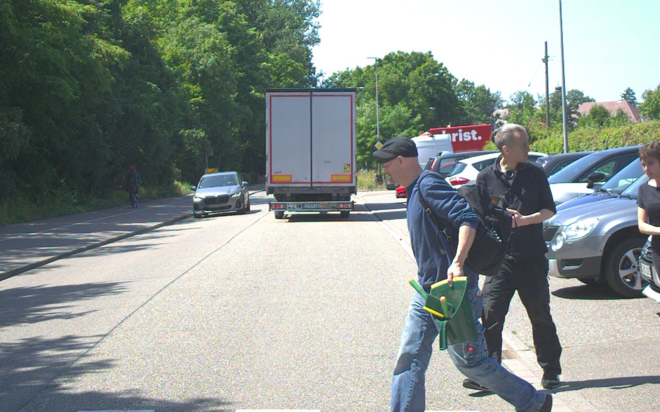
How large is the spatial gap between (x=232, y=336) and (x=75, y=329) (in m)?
1.83

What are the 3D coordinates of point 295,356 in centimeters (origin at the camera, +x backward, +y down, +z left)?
(-1105, 123, 29)

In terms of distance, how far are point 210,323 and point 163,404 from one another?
4.51 meters

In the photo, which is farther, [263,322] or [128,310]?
[128,310]

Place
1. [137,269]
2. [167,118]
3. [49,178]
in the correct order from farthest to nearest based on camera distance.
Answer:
[167,118] → [49,178] → [137,269]

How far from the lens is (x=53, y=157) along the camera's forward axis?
48.8 meters

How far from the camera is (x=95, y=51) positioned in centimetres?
5053

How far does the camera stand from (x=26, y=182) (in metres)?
45.2

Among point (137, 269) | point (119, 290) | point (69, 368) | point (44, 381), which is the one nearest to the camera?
point (44, 381)

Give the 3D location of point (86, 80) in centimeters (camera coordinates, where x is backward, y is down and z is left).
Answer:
(-5031, -469, 916)

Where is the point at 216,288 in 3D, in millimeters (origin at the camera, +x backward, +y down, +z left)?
(-17110, 1053, 1449)

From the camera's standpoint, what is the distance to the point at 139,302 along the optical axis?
15.8 m

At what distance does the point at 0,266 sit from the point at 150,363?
12700 mm

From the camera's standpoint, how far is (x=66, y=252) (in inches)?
1048

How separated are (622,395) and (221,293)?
319 inches

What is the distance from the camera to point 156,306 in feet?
49.6

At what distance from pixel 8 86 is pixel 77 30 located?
1088 centimetres

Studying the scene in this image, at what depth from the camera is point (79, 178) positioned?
52511mm

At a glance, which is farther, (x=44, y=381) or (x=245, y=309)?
(x=245, y=309)

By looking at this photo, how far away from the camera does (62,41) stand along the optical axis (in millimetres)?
43942

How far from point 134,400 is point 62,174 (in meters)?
41.5

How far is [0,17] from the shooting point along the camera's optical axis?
37715 mm

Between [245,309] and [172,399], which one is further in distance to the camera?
[245,309]
